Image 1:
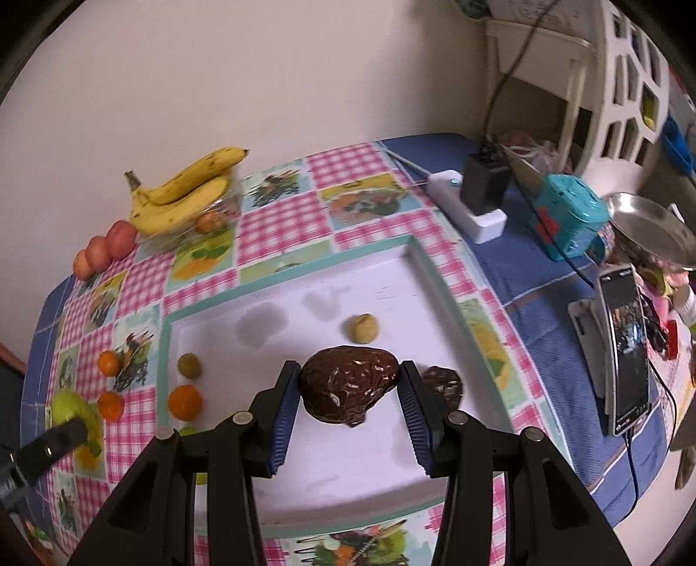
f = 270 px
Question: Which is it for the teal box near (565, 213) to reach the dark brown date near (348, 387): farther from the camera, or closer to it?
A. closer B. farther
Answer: A.

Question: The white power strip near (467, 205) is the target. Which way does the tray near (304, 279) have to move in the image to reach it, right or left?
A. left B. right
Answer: B.

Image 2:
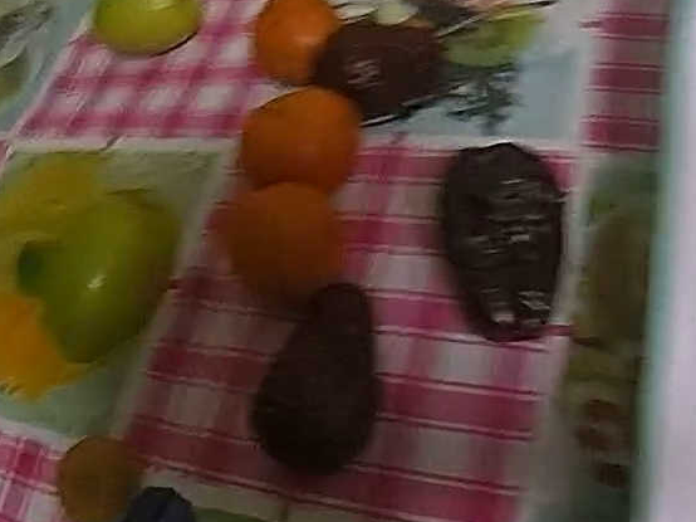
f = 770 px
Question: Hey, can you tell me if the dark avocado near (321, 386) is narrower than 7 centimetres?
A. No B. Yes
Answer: B.

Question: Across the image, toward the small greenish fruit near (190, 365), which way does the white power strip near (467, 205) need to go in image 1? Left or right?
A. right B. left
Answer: B.

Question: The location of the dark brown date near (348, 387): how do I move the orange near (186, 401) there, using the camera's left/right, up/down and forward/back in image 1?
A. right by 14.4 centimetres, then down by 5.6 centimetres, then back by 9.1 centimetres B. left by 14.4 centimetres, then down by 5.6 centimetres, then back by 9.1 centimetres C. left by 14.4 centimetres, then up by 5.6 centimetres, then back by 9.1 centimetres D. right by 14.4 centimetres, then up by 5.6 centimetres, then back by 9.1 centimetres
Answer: D.

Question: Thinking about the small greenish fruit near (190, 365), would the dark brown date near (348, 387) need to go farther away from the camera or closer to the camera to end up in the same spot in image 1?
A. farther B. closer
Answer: A.

